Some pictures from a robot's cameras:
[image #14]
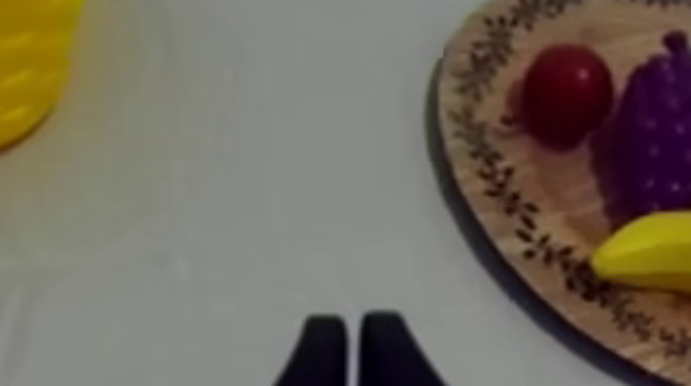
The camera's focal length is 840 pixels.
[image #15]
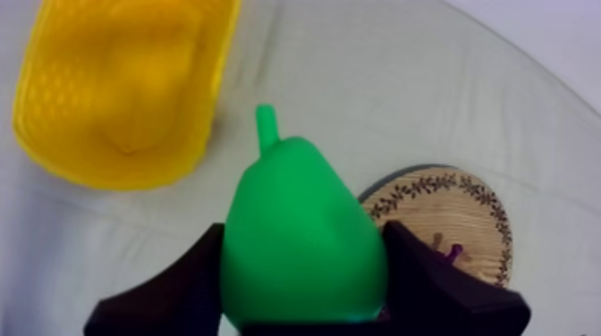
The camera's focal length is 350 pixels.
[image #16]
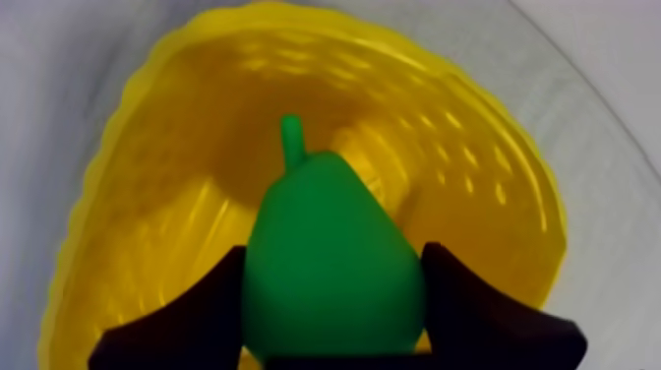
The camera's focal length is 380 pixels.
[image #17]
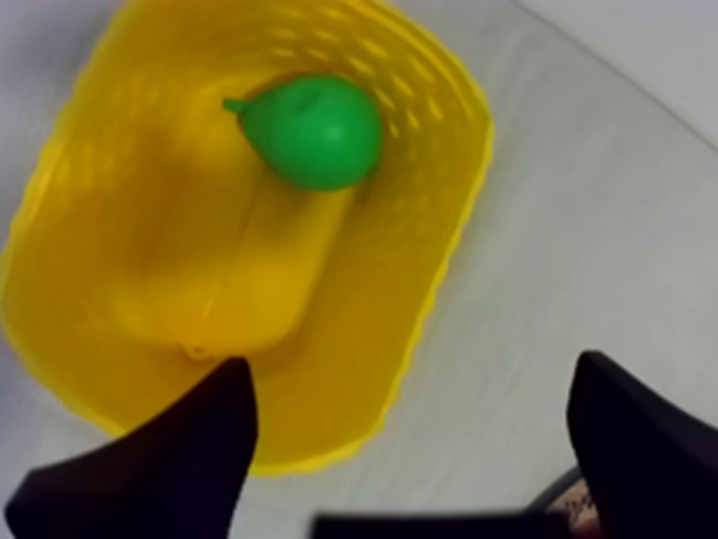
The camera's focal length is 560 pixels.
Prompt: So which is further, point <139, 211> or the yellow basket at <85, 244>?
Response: point <139, 211>

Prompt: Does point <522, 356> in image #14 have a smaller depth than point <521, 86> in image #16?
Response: nope

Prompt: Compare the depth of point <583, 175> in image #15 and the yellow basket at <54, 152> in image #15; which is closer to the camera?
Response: yellow basket at <54, 152> in image #15

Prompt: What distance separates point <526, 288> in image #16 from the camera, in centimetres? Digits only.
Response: 14.9

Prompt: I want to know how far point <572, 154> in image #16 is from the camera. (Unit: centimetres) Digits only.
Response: 27.8

